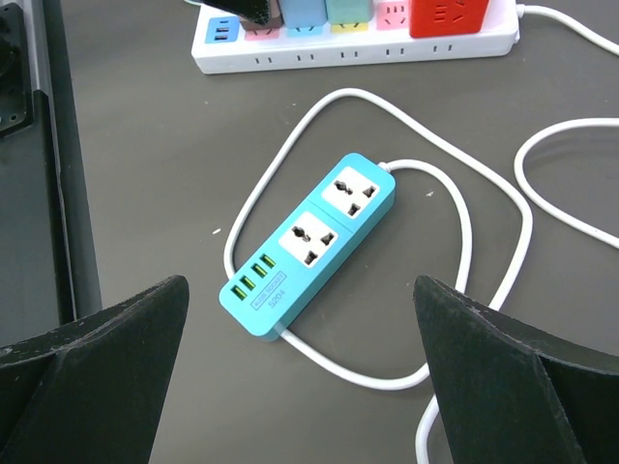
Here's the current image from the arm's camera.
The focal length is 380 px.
Find the real distance, not the image one, between the spot at 576,131 and the spot at 77,172. About 0.478m.
Depth to the spot at 275,384, please. About 0.288m.
Could you estimate how far the spot at 6,330 is from the camera? About 0.337m.
Tell me how far into the scene the spot at 112,284 sits, measured from the camera. About 0.340m.
Depth to the spot at 407,333, please. About 0.283m.
